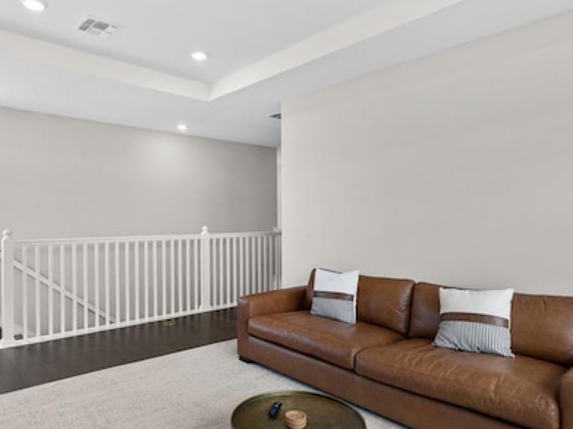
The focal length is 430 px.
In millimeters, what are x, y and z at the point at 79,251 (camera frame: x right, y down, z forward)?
(-2788, 491, 5476)

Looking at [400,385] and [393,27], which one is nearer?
[400,385]

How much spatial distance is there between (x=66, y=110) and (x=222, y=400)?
400 cm

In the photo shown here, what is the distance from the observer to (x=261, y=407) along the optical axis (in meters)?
2.16

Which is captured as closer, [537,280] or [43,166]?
[537,280]

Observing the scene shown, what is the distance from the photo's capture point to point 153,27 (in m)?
3.37

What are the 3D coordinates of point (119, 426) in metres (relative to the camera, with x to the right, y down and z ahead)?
(-1.04, 1.31, 2.52)

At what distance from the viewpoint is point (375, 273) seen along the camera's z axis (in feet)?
13.4

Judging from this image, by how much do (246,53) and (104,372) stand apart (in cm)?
309

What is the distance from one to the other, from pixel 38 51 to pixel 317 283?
10.3 ft

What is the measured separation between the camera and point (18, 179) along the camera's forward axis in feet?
16.0

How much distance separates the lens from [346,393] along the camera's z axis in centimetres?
289

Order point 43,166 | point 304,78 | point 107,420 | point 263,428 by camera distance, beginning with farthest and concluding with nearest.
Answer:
point 43,166, point 304,78, point 107,420, point 263,428

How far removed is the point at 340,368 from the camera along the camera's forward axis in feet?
9.63

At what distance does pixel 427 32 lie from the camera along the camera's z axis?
3.28m

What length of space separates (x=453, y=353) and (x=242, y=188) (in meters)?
5.24

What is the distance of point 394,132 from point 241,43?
5.23ft

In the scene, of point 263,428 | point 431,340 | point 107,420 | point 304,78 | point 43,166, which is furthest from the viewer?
point 43,166

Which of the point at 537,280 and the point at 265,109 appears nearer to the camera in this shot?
the point at 537,280

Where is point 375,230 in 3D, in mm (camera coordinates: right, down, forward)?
(822, 153, 4106)

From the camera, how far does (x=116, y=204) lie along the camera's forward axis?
5.83 metres

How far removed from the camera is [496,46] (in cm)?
337

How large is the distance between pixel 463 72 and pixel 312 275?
6.98 ft
